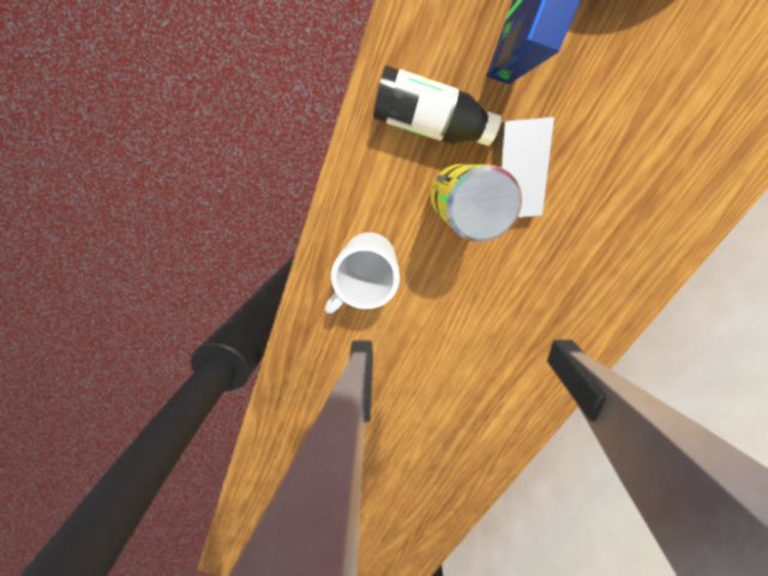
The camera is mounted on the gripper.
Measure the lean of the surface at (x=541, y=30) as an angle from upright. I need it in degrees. ~90 degrees
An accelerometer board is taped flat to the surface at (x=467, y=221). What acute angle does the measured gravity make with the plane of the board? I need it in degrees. ~90 degrees
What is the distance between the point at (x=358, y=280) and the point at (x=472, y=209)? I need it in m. ~0.19 m
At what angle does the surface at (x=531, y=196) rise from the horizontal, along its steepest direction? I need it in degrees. ~0 degrees
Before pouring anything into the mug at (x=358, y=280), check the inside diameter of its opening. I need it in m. ~0.07 m
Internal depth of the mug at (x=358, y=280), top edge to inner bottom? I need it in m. ~0.08 m
